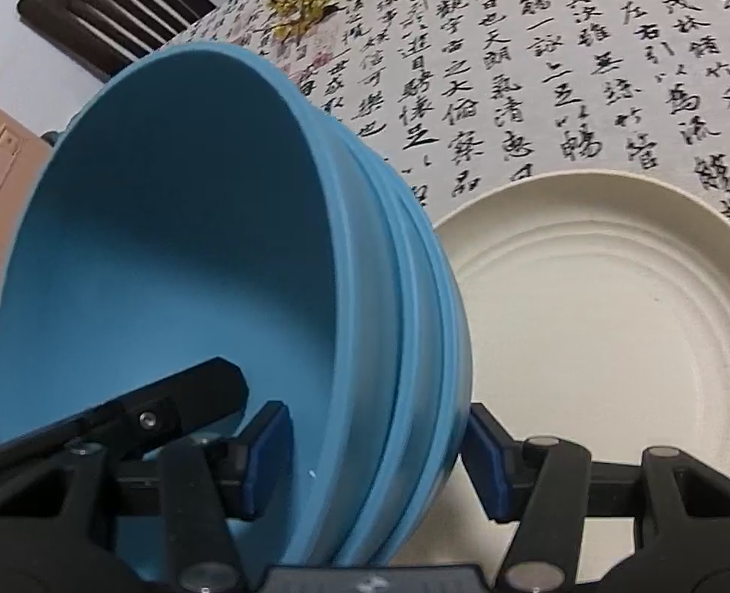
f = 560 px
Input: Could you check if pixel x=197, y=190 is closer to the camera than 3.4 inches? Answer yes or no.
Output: no
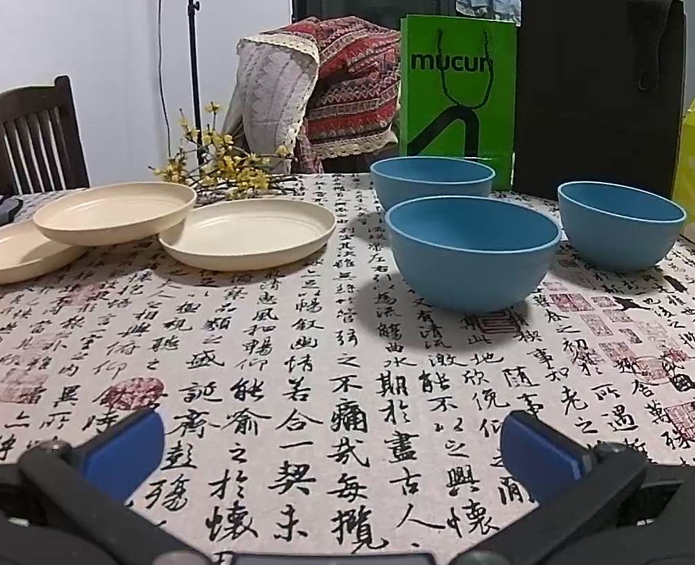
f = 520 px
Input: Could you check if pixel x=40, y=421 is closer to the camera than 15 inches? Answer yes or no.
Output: yes
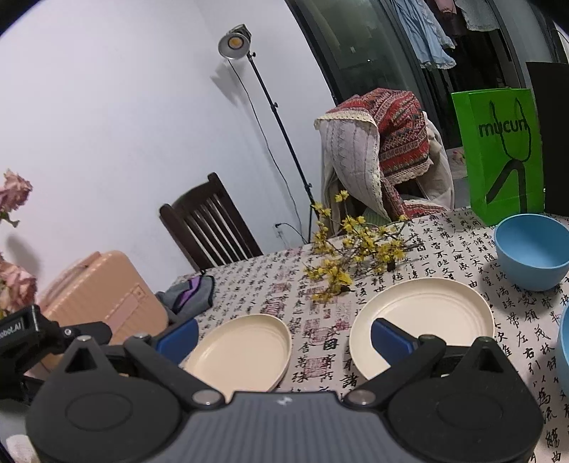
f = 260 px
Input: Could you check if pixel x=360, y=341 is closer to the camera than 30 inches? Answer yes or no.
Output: yes
